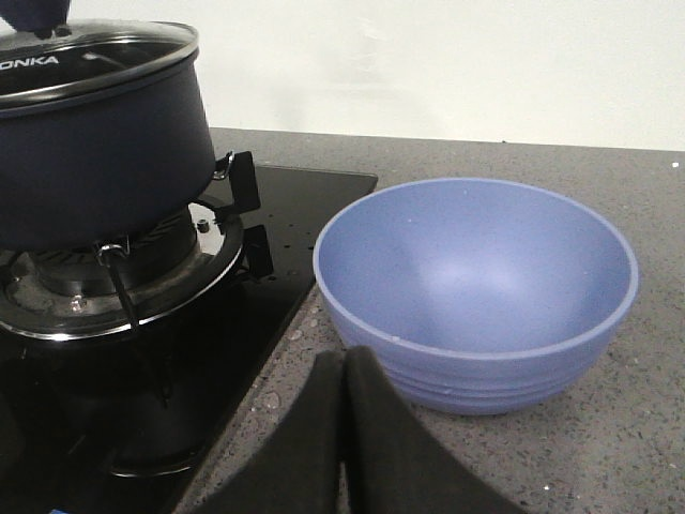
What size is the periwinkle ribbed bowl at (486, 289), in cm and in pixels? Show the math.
Real size ≈ 12.8 cm
Edge pixels: (323, 296), (635, 296)
Apparent size = 635 − 323 = 312 px
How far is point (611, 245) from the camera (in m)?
0.251
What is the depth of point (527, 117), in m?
0.524
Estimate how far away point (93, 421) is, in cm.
26.9
